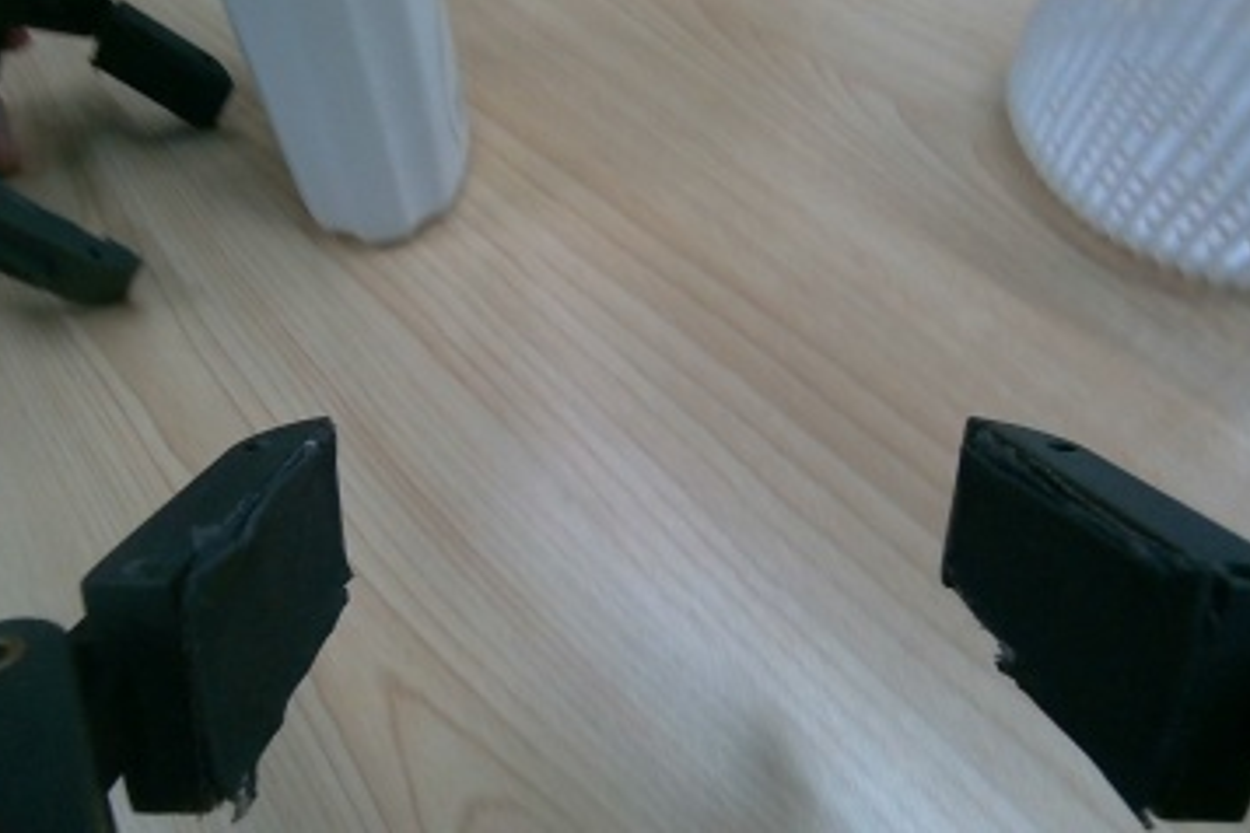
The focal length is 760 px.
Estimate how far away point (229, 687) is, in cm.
6.9
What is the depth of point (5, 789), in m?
0.049
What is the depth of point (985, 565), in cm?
8.9
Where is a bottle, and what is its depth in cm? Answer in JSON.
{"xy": [348, 54], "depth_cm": 18.1}
